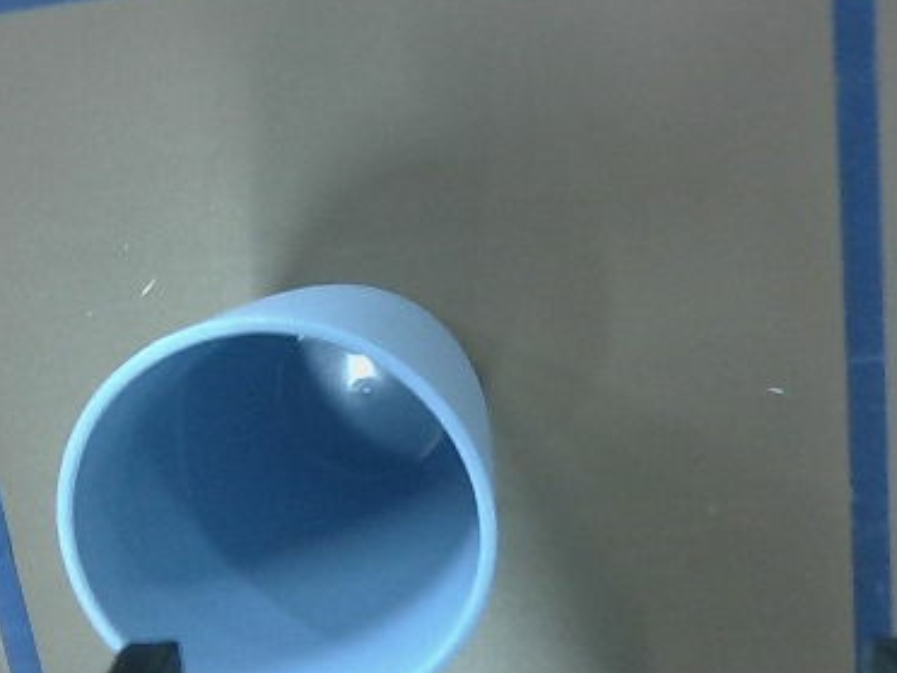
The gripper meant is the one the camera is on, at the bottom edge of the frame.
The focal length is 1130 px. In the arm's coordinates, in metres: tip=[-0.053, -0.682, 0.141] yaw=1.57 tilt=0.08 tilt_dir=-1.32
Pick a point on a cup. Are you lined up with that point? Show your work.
Cup: pixel (278, 490)
Spot straight below the gripper: (537, 416)
Offset right in the picture ≈ -0.065 m
Offset up in the picture ≈ -0.013 m
Picture right, in the arm's axes = (cos(yaw), sin(yaw)) = (cos(1.57), sin(1.57)) = (0.001, 1.000)
Picture up, in the arm's axes = (-sin(yaw), cos(yaw)) = (-1.000, 0.001)
Move = offset right * picture right + offset up * picture up = -0.065 * (0.001, 1.000) + (-0.013) * (-1.000, 0.001) = (0.013, -0.065) m
Goal = tip + move = (-0.053, -0.682) + (0.013, -0.065) = (-0.040, -0.747) m
Length of the move = sqrt(0.013^2 + (-0.065)^2) = 0.066 m
Lined up (within 0.02 m)? 0.066 >= 0.02, so no
